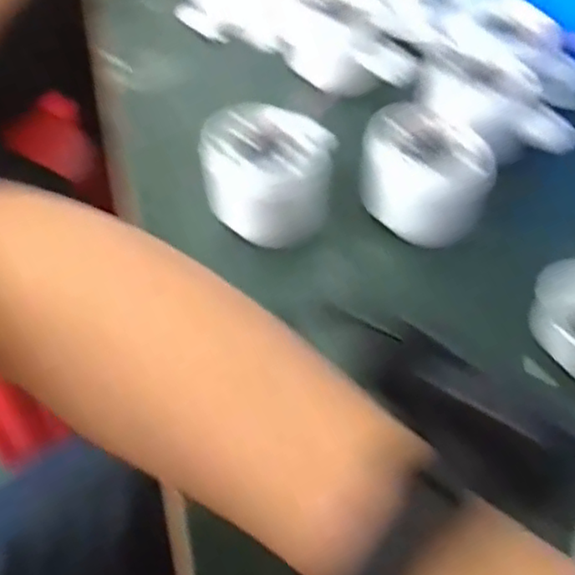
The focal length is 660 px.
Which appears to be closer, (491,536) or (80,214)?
(491,536)

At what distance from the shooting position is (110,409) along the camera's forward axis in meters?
0.20

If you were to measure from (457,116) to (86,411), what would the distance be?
11.42 inches

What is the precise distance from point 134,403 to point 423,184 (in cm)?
21.9

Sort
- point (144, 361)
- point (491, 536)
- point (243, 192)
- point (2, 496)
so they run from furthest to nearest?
point (2, 496)
point (243, 192)
point (144, 361)
point (491, 536)

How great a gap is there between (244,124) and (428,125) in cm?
10.4

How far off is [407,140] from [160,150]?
18.5 cm

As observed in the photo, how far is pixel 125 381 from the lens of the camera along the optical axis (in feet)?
0.65

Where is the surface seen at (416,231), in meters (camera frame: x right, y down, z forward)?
(0.075, -0.033, 0.380)

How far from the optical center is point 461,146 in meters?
0.36

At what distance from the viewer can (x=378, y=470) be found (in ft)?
0.56

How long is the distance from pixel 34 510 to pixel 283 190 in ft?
1.05

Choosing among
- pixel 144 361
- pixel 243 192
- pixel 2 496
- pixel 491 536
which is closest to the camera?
pixel 491 536

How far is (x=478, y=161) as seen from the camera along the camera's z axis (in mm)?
356

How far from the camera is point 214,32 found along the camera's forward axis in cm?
50.0

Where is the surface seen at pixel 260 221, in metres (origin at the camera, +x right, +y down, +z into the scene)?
(-0.015, -0.037, 0.360)

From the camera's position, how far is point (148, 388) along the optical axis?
19.8 centimetres

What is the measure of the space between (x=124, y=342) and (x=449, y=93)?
0.29 metres

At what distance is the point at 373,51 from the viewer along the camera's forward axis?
46.6 cm

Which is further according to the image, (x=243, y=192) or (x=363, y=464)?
(x=243, y=192)

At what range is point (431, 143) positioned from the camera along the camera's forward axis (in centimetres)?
36.6

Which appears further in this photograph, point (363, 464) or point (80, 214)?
point (80, 214)

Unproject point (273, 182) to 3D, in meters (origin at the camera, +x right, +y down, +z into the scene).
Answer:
(-0.007, -0.055, 0.344)
